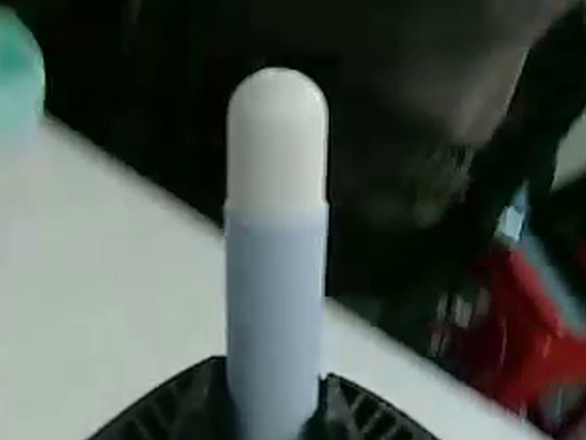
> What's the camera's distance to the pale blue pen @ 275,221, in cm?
12.1 centimetres
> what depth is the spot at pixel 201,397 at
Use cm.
12.4 centimetres
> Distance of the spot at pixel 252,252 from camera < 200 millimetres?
Yes
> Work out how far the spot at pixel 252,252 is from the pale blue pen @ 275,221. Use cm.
0.6 centimetres
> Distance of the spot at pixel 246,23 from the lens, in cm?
97.4 centimetres
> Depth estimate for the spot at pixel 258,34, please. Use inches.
38.2 inches
